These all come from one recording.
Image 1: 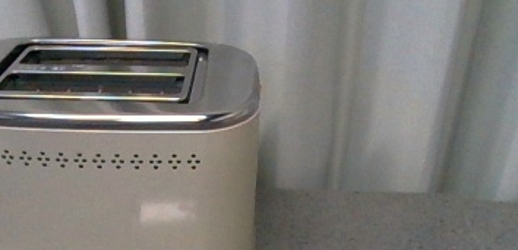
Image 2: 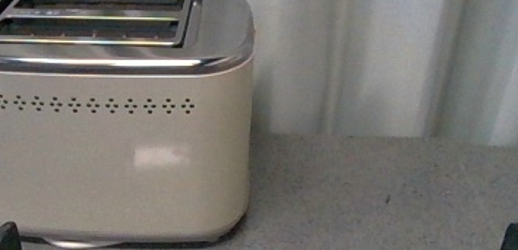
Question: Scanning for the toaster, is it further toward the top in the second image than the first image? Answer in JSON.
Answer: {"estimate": "yes"}

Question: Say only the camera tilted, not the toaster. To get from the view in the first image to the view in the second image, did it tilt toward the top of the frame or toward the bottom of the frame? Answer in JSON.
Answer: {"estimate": "toward the bottom of the frame"}

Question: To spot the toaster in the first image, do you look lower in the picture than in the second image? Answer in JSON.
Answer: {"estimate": "yes"}

